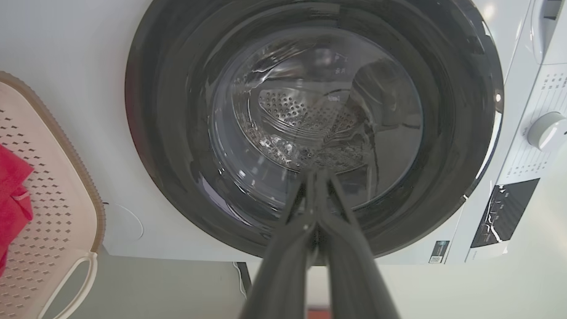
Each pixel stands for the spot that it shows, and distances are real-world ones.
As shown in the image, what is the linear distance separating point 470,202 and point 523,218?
17.9 centimetres

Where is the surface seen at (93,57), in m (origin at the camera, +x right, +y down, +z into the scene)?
(-0.232, -0.126, 0.379)

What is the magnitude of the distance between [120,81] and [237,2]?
0.648 feet

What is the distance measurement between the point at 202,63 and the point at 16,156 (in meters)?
0.27

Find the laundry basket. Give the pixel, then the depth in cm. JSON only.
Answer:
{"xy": [43, 178], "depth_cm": 43.5}

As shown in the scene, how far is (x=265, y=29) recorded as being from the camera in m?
0.33

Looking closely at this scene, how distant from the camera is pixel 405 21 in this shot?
27.9 cm

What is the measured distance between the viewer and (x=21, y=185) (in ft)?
1.39

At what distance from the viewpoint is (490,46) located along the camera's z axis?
276 millimetres

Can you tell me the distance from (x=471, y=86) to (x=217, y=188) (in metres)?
0.36

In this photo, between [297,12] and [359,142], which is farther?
[359,142]

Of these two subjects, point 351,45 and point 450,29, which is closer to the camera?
point 450,29

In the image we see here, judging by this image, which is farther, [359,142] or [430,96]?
[359,142]

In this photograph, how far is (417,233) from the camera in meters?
0.44

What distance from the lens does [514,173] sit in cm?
41.1

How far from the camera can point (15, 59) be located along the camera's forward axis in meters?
0.40

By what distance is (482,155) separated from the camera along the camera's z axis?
0.34 meters

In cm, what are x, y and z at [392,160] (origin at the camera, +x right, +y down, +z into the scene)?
(15.6, 0.1, 42.2)
